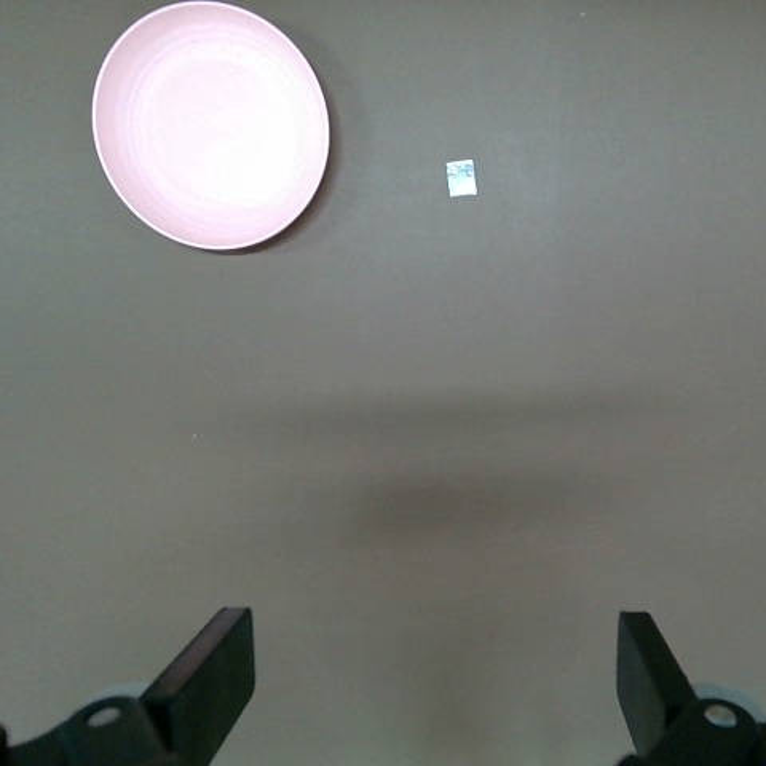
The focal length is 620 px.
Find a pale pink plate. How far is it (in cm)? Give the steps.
Position in the image: (211, 131)
Opposite edges: (93, 126), (327, 126)
Size in pixels = 327 - 93 = 234 px
Real size: about 19.8 cm
Depth = focal length * real size / size in pixels = 620 * 19.8 / 234 = 52.5 cm
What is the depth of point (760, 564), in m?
0.623
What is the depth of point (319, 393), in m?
0.585
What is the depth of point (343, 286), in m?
0.567
